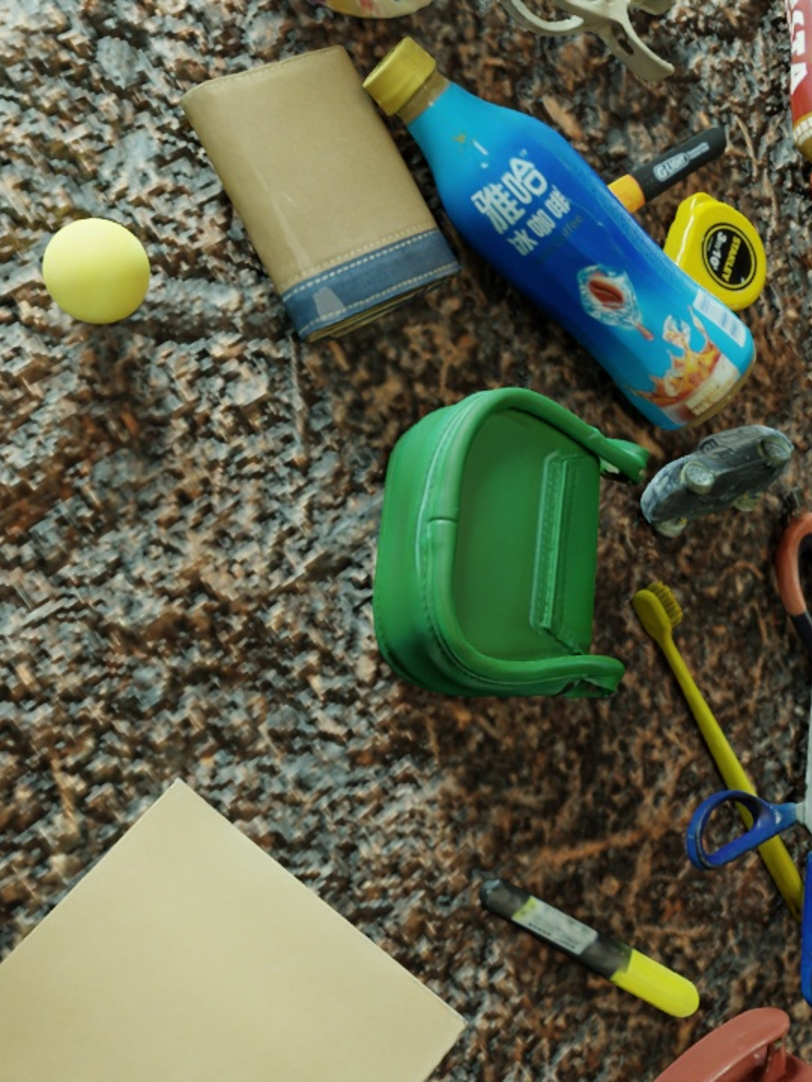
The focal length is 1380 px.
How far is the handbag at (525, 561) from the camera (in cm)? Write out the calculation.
Edge pixels: (510, 387), (510, 696)
Actual size ≈ 13.6 cm
Size in pixels = 696 − 387 = 309 px
Depth = focal length × actual size ÷ size in pixels = 1380 × 13.6 ÷ 309 = 60.7 cm
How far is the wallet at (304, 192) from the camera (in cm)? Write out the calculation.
Edge pixels: (257, 67), (386, 312)
Actual size ≈ 12.1 cm
Size in pixels = √((386 − 257)² + (312 − 67)²) = 277 px
Depth = focal length × actual size ÷ size in pixels = 1380 × 12.1 ÷ 277 = 60.3 cm
